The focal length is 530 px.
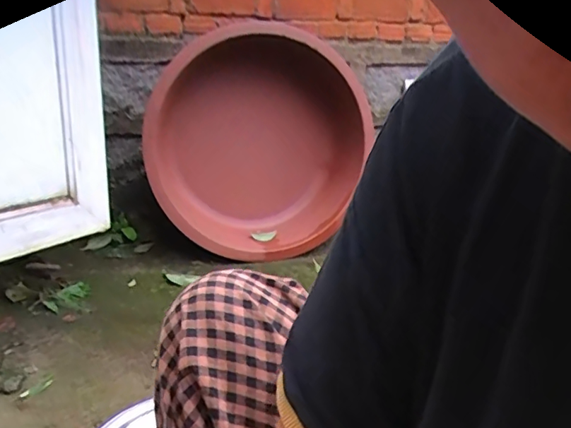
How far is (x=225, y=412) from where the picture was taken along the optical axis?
1.407 feet

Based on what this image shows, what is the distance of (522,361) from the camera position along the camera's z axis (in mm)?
219

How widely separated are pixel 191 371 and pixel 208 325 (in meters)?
0.04

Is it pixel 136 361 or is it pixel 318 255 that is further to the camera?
pixel 318 255

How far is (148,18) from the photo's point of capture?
1508 millimetres

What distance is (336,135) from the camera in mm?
1857

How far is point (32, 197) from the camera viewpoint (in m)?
1.33

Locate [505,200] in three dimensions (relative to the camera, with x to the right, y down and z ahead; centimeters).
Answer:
(9.3, -0.6, 22.3)

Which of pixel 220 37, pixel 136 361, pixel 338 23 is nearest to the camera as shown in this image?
pixel 136 361

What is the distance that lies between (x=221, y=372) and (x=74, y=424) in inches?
26.77

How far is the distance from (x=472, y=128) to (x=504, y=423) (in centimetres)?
12.7

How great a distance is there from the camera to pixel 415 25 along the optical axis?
1.98 metres

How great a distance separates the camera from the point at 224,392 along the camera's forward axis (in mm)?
438

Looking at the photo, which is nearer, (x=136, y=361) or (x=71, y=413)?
(x=71, y=413)

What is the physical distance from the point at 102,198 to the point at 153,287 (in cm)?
30.8

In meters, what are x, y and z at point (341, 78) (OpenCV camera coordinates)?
(0.196, -0.473, 1.853)

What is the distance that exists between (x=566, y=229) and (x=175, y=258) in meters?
1.67

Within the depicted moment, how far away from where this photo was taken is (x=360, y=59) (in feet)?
6.18

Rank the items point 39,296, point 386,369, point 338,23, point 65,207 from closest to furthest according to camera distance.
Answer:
point 386,369
point 65,207
point 39,296
point 338,23

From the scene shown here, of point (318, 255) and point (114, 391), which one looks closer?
point (114, 391)

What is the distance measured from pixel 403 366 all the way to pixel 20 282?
4.925 ft

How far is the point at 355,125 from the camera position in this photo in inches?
73.49

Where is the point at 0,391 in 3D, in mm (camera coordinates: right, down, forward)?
(-582, 363, 1081)
